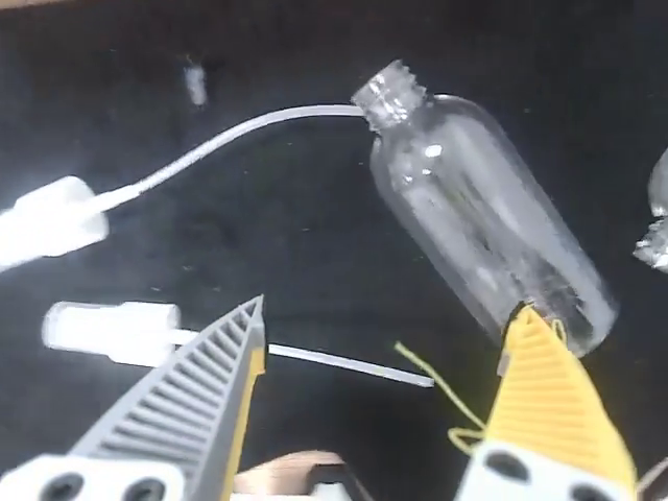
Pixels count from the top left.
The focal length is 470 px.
Query: Depth to the surface at (293, 444), please.
1. 209 millimeters
2. 430 millimeters
Result: 1
Query: distance from camera to the surface at (94, 166)?
1. 290 millimeters
2. 195 millimeters
Result: 2
Query: What's the length of the vector from the surface at (541, 141) to the surface at (237, 249)?
1. 14 millimeters
2. 63 millimeters
3. 132 millimeters
4. 30 millimeters
Result: 3
Query: I'd like the distance from the camera to the surface at (541, 141).
1. 72 millimeters
2. 192 millimeters
3. 118 millimeters
4. 44 millimeters
Result: 2
Query: Which of the surface at (225, 402) and the surface at (337, 210) is at the front, depth-wise?
1. the surface at (337, 210)
2. the surface at (225, 402)
Result: 2
